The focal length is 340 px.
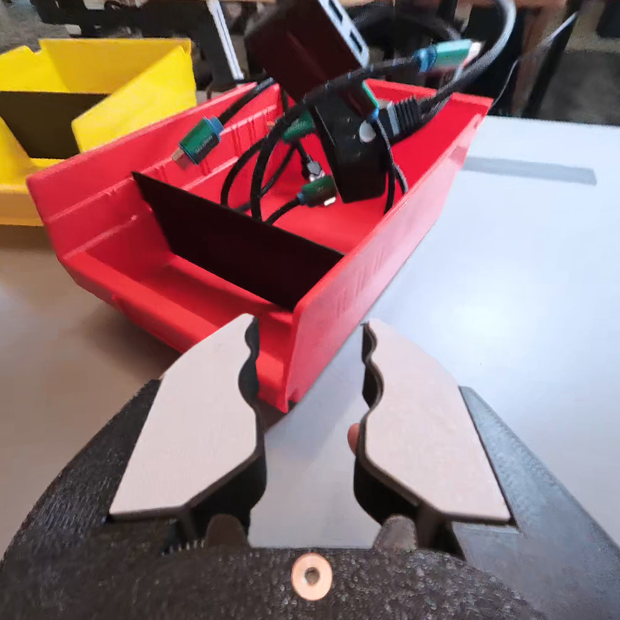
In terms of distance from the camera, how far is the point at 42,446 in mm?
205

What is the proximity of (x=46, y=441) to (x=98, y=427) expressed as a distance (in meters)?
0.031

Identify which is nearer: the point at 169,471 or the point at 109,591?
the point at 109,591

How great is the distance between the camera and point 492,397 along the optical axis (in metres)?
0.219

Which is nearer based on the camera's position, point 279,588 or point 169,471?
point 279,588

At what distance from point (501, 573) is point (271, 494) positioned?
0.156m

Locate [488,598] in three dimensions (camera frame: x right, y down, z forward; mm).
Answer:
(25, 41, 43)

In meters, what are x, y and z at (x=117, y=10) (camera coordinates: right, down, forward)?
(-0.904, -1.384, 1.743)

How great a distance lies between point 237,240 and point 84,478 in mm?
198

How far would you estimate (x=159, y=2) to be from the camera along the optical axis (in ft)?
5.395

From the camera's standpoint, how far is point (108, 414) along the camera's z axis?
0.220 m

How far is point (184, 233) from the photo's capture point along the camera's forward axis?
0.278m

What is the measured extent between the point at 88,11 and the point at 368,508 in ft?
8.248

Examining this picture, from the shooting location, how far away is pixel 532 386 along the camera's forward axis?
0.731 ft

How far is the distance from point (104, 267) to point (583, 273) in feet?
1.279

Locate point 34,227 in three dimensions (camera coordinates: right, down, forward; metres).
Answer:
(-0.296, -0.084, 0.375)

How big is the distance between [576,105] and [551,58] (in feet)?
4.539

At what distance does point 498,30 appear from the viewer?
1.341 metres

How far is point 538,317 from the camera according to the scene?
0.265 m

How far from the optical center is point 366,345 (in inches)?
4.68
